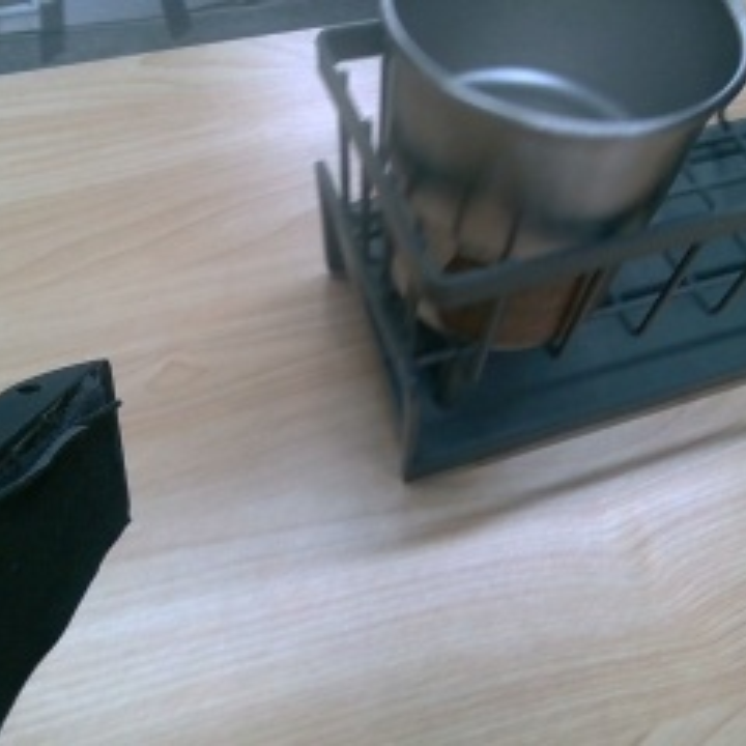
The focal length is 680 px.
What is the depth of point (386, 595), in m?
0.207
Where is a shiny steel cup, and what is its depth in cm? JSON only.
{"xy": [557, 94], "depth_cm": 18.4}
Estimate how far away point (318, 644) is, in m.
0.199
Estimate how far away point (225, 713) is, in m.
0.189
